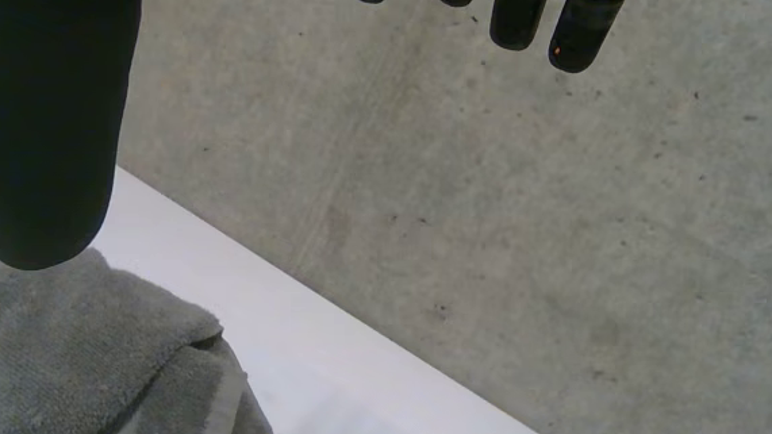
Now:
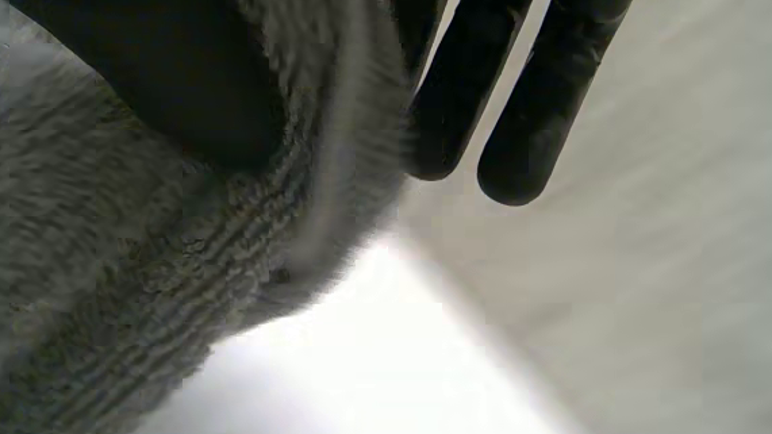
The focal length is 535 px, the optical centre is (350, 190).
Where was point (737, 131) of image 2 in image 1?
[525, 143]
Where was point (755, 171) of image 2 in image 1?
[544, 168]
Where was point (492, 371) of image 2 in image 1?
[414, 366]
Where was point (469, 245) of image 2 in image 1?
[369, 274]
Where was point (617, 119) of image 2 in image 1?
[445, 152]
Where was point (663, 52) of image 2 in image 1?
[462, 96]
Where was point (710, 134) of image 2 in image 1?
[509, 149]
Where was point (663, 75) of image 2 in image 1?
[467, 113]
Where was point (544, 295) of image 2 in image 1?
[434, 296]
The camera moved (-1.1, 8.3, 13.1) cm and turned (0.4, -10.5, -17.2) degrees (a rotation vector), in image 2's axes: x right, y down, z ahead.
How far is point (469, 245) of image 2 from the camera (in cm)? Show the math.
Same point in image 1: (369, 274)
Lens distortion: small
With the camera's turn undone = (369, 274) rotated by (-0.4, 10.5, 17.2) degrees = (440, 296)
Parallax in y = 296 - 245 = 51 px
Pixels from centre = 296 - 190 = 106 px
Depth = (focal length * move down - pixels from centre * move ahead) / parallax = (535 * 8.3 - 106 * 13.1) / 51 = (4440.5 - 1388.6) / 51 = 3051.9 / 51 = 59.8 cm
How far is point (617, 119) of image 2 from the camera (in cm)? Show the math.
Same point in image 1: (445, 152)
Lens distortion: small
With the camera's turn undone = (445, 152) rotated by (-0.4, 10.5, 17.2) degrees = (556, 200)
Parallax in y = 200 - 119 = 81 px
Pixels from centre = 200 - 190 = 10 px
Depth = (focal length * move down - pixels from centre * move ahead) / parallax = (535 * 8.3 - 10 * 13.1) / 81 = (4440.5 - 131) / 81 = 4309.5 / 81 = 53.2 cm
